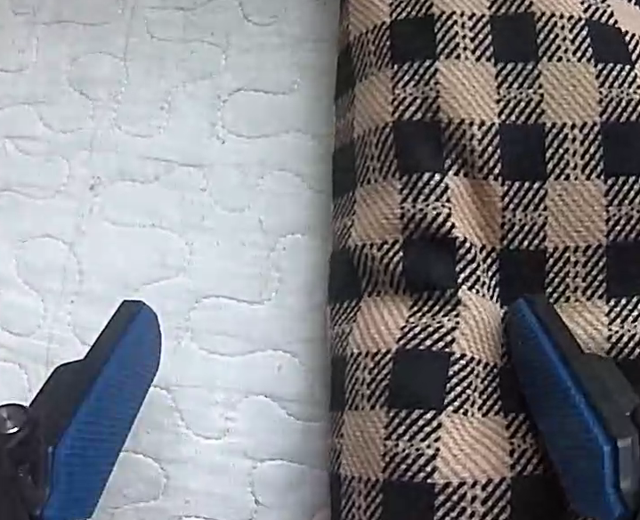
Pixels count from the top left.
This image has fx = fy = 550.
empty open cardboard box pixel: Can't see any empty open cardboard box.
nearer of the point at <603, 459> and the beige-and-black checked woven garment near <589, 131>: The point at <603, 459>.
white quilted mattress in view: Yes.
